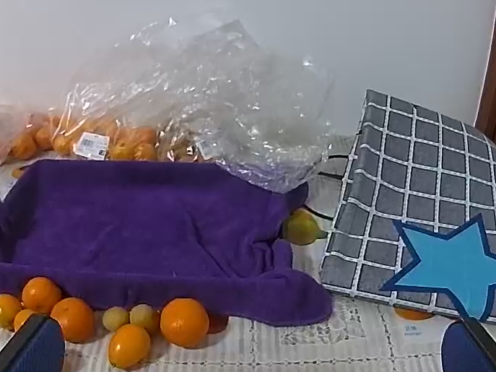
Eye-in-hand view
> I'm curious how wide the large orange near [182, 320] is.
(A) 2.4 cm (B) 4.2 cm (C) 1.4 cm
B
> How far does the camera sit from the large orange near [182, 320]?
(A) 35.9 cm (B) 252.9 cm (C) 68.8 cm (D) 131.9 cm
A
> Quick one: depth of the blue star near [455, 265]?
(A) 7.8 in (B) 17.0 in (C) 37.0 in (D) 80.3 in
B
